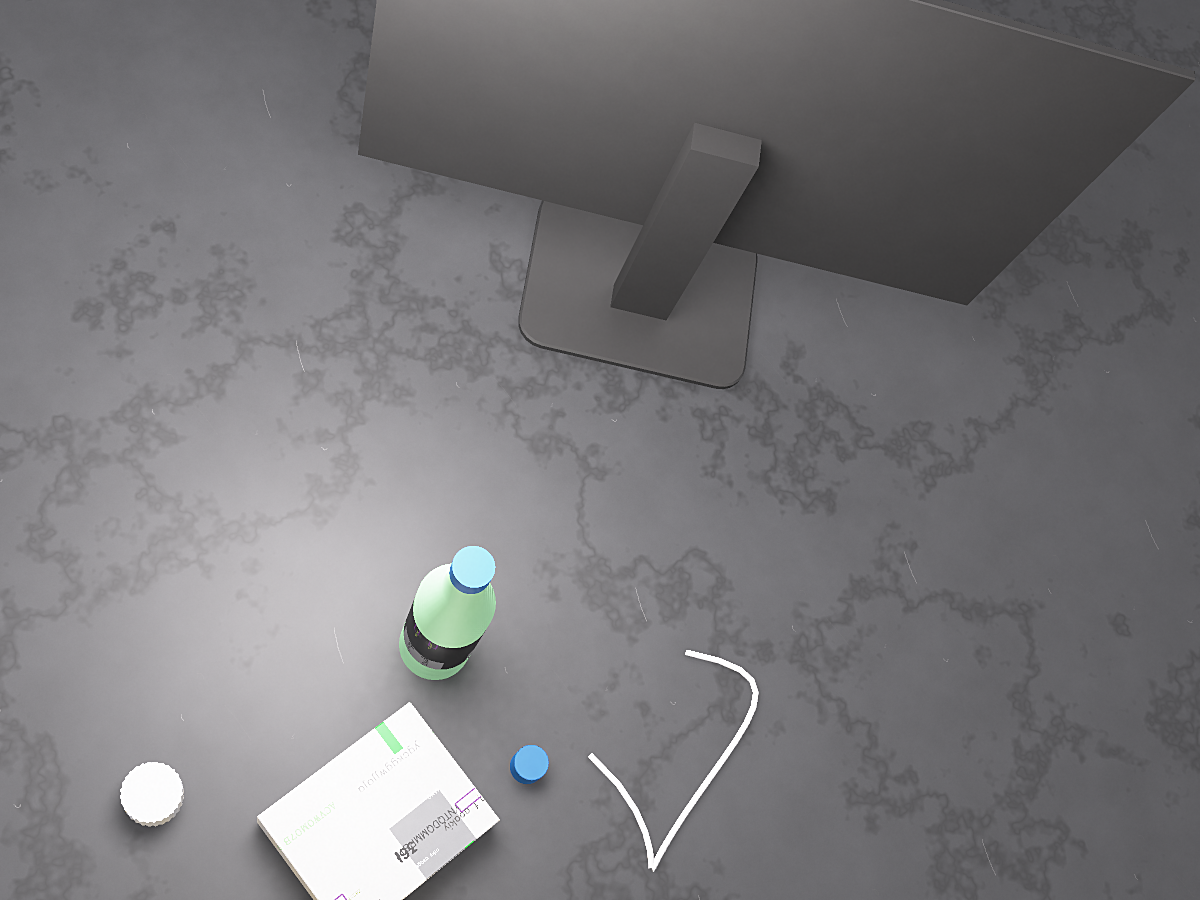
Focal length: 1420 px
[request] The cylinder at (529, 764) to the cap at (152, 794), how far?
(A) 63.3 centimeters
(B) 29.2 centimeters
[reply] B
[request] Find the real distance, not the image one, between the box at (378, 815) and pixel (827, 94).
(A) 16.0 centimeters
(B) 32.1 centimeters
(C) 128.9 centimeters
(D) 64.3 centimeters
[reply] D
[request] Depth reading at the cylinder at (529, 764)?
(A) 11.8 centimeters
(B) 53.8 centimeters
(C) 115.0 centimeters
(D) 25.2 centimeters
[reply] C
[request] Work out how far pixel (591, 262) is from pixel (340, 379).
(A) 47.5 centimeters
(B) 26.5 centimeters
(C) 151.8 centimeters
(D) 84.9 centimeters
[reply] B
[request] Tell me the distance from the viewpoint to the cap at (152, 794).
(A) 107.7 centimeters
(B) 235.4 centimeters
[reply] A
[request] dist pixel (588, 203) to pixel (524, 182)?
(A) 11.4 centimeters
(B) 22.1 centimeters
(C) 5.9 centimeters
[reply] C
[request] Less than 200 centimeters from the camera: is that where the box at (378, 815) is?
(A) No
(B) Yes
[reply] B
[request] What is the distance between the camera and pixel (827, 94)?
(A) 104.9 centimeters
(B) 211.8 centimeters
(C) 51.9 centimeters
(D) 25.7 centimeters
[reply] A
